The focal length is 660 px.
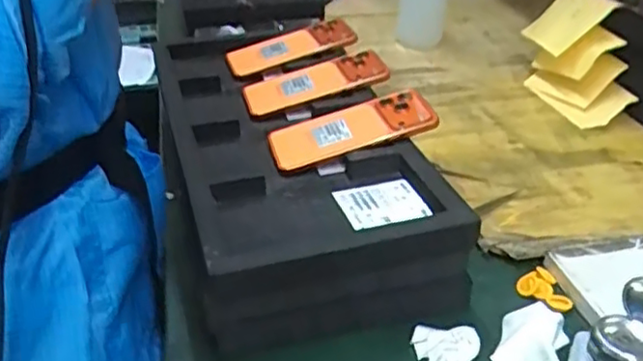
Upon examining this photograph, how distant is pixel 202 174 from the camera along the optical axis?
0.595 metres

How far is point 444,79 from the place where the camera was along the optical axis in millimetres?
999

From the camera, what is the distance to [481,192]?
2.362 feet

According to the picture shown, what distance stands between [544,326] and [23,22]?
1.463ft

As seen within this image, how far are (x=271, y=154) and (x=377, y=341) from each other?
0.216 metres

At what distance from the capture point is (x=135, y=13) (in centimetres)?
123.8

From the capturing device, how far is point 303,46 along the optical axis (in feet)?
2.815

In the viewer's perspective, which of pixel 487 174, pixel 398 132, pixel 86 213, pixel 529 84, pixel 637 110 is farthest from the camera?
pixel 529 84

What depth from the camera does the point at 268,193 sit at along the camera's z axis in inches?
23.77

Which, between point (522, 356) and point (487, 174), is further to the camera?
point (487, 174)

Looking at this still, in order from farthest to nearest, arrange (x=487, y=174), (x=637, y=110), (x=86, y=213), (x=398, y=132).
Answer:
(x=637, y=110) → (x=487, y=174) → (x=398, y=132) → (x=86, y=213)

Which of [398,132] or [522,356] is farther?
[398,132]

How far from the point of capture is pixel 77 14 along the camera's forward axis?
335mm

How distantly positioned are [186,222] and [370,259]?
11.00 inches

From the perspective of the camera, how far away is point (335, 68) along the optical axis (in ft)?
2.543

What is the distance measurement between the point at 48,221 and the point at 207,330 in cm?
14.1

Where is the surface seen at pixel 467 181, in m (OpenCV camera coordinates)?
(0.164, 0.002, 0.737)

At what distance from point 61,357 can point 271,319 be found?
0.157m

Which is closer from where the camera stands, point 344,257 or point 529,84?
point 344,257

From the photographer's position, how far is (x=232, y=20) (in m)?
0.994

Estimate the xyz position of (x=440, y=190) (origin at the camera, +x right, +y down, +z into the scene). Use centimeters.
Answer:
(10.1, 0.9, 55.4)

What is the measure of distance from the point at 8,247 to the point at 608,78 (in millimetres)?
763

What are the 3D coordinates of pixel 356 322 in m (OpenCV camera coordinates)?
(0.029, 0.118, 0.543)
